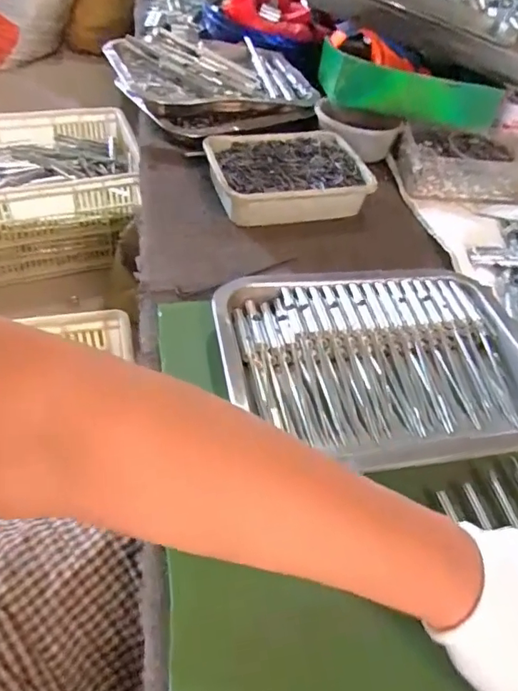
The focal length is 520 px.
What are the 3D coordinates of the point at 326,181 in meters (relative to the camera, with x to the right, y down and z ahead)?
(0.075, -0.183, 0.561)

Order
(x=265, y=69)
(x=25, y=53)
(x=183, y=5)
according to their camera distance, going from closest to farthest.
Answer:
1. (x=265, y=69)
2. (x=183, y=5)
3. (x=25, y=53)

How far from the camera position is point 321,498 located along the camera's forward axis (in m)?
0.26

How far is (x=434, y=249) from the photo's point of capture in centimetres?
57.3

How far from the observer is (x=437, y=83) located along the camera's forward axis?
62.6 cm

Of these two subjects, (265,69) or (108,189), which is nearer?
(265,69)

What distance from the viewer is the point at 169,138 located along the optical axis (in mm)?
616

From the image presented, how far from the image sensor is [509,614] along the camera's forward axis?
0.929 feet

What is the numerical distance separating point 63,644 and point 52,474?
0.27 metres

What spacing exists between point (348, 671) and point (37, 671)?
24.8 centimetres

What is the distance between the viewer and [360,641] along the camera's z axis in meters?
0.30

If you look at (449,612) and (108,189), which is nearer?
(449,612)

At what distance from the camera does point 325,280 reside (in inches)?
18.12

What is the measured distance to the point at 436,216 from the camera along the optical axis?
60.4 cm

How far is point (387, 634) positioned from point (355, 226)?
0.41m

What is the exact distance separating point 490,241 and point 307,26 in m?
0.45

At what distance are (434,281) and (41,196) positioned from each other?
2.843ft

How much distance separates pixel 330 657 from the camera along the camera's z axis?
0.981 feet

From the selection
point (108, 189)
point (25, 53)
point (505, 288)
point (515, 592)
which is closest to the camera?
point (515, 592)

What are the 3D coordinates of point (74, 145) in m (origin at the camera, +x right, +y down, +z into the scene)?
(-0.436, -0.476, 1.207)

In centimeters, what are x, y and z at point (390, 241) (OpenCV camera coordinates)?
(14.7, -11.6, 56.8)

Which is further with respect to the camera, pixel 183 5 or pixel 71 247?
pixel 71 247

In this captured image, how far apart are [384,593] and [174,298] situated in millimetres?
299
